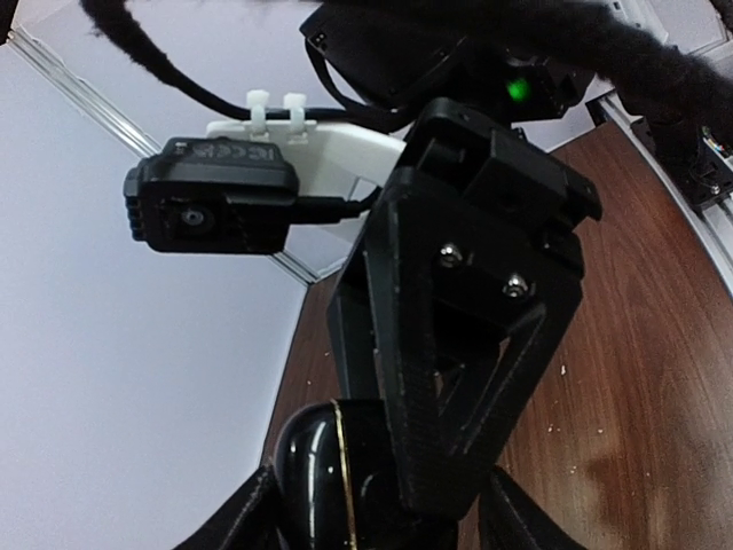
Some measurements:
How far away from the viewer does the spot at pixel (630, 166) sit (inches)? 16.3
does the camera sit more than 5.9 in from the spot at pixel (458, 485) Nope.
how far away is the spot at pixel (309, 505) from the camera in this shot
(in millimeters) 75
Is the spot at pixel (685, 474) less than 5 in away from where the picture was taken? Nope.
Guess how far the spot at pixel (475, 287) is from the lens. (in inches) 4.0
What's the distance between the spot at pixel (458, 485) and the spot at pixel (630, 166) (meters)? 0.502
